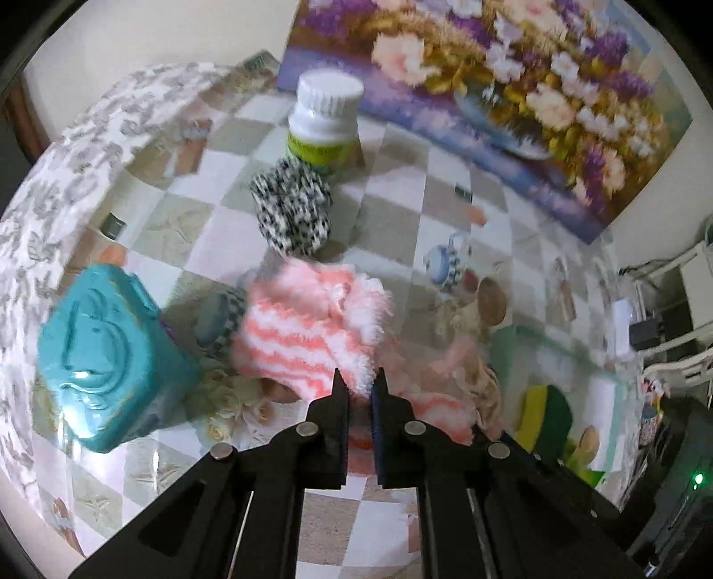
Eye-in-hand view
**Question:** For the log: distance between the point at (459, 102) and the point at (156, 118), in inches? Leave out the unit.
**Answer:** 16.9

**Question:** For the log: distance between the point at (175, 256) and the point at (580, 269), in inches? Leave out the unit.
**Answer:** 22.2

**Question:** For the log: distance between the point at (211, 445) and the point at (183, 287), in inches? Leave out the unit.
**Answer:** 5.0

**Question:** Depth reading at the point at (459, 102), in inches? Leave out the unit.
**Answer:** 11.2

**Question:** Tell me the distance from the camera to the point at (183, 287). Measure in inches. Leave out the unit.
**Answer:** 7.5

